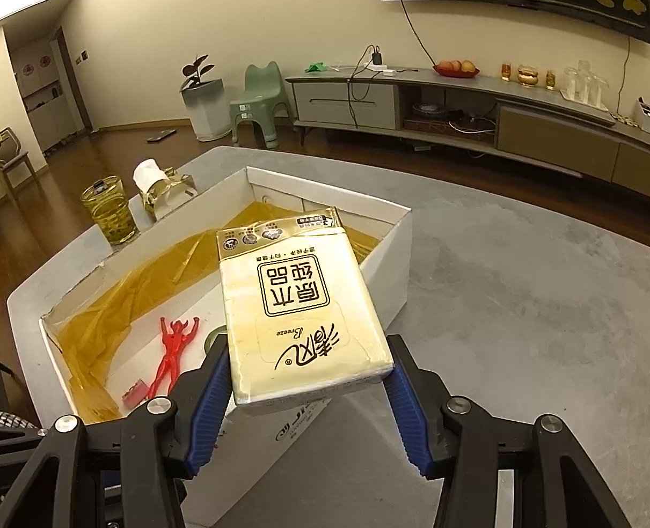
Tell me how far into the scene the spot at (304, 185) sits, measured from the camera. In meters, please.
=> 0.335 m from the camera.
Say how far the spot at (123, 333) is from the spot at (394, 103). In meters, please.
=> ~1.477 m
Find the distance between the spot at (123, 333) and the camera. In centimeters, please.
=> Its depth is about 31.3 cm.
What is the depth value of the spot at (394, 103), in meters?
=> 1.402 m or so.
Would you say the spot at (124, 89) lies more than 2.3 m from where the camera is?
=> Yes
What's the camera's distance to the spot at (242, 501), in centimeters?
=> About 21.2 cm from the camera.
